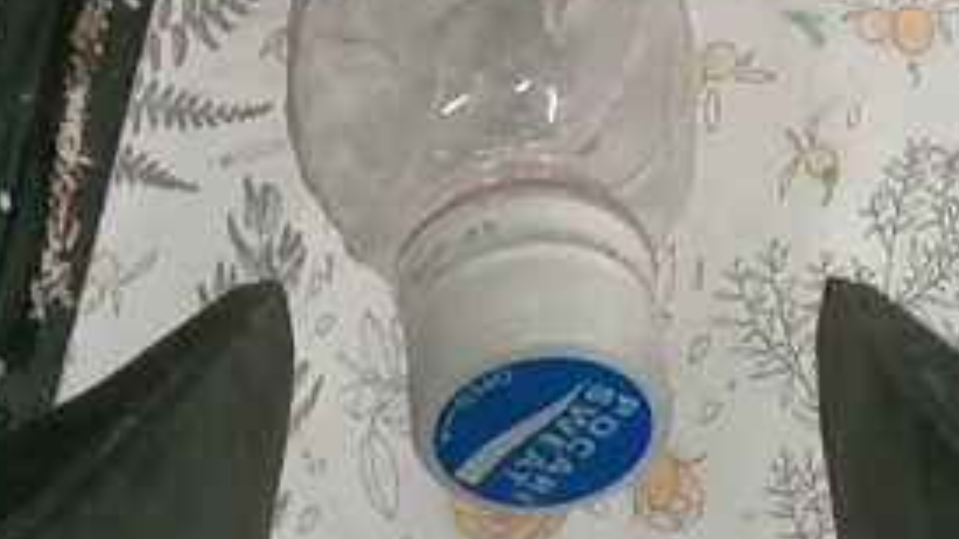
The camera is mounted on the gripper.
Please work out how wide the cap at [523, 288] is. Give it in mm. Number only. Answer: 28
